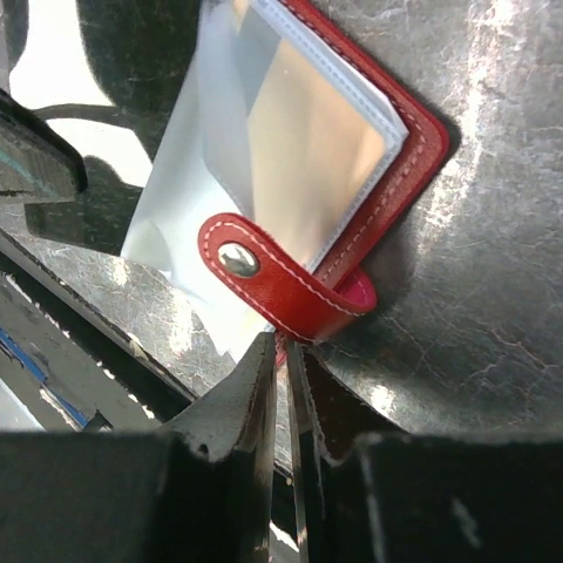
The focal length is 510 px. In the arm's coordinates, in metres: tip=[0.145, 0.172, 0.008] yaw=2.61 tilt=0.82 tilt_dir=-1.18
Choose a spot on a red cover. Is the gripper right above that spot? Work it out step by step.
Red cover: pixel (291, 296)
Spot straight below the gripper: (293, 335)
Offset right in the image: about 0.015 m
Offset up in the image: about 0.025 m
Image right, in the arm's axes = (cos(yaw), sin(yaw)) = (cos(2.61), sin(2.61)) = (-0.862, 0.507)
Image up, in the arm's axes = (-sin(yaw), cos(yaw)) = (-0.507, -0.862)
Move = offset right * image right + offset up * image up = 0.015 * (-0.862, 0.507) + 0.025 * (-0.507, -0.862) = (-0.026, -0.014) m
Target = tip + move = (0.145, 0.172) + (-0.026, -0.014) = (0.119, 0.158) m
Distance to move = sqrt((-0.026)^2 + (-0.014)^2) = 0.030 m
Lined up (within 0.02 m)? 0.030 >= 0.02, so no
